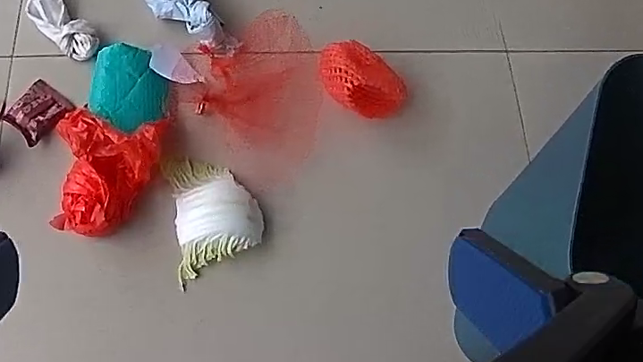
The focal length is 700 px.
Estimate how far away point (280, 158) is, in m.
0.711
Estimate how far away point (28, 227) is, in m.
0.665
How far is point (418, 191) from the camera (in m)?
0.700
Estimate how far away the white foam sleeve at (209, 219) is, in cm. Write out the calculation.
True span ≈ 8.6 cm
Edges: (174, 224), (263, 214)
Apparent span = √((263 - 174)² + (224 - 214)²) = 90 px
Depth = focal length × true span / apparent span = 700 × 8.6 / 90 = 66.9 cm
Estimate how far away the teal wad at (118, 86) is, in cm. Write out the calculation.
True span ≈ 8.3 cm
Edges: (90, 82), (169, 95)
Apparent span = √((169 - 90)² + (95 - 82)²) = 80 px
Depth = focal length × true span / apparent span = 700 × 8.3 / 80 = 72.6 cm
